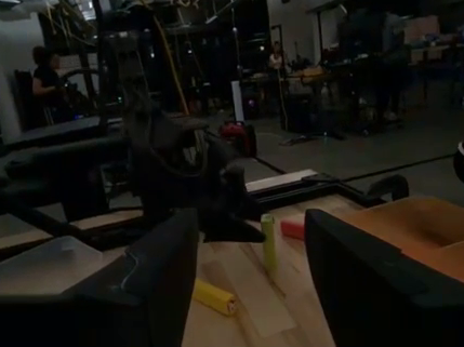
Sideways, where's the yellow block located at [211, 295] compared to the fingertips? left: 2.2cm
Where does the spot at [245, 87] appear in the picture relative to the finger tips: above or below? above
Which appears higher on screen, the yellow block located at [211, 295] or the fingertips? the fingertips
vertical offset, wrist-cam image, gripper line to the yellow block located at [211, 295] down: 24.6cm
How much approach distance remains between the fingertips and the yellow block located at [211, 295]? 24.4cm
